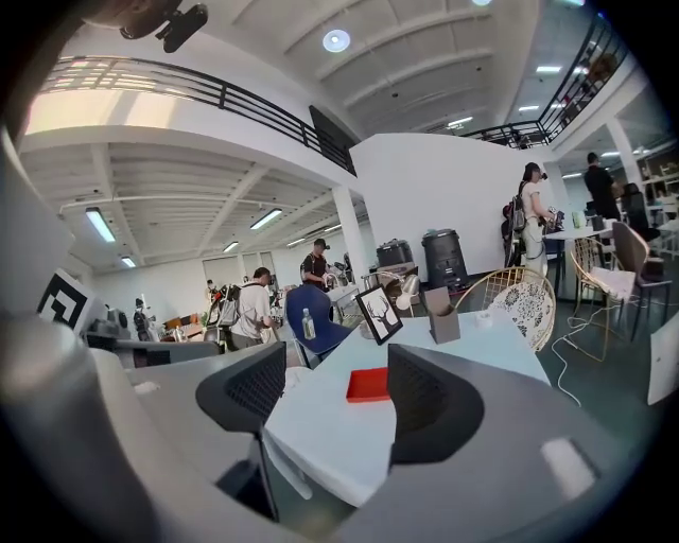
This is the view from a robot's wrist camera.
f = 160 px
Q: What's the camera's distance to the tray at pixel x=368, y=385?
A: 0.35m
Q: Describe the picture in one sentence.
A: A fisheye view from a gripper shows a white table with a red tray, a framed picture and other items in a large white room where several people are standing.
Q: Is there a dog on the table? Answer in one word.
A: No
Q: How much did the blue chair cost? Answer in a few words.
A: Can't tell from the photo.
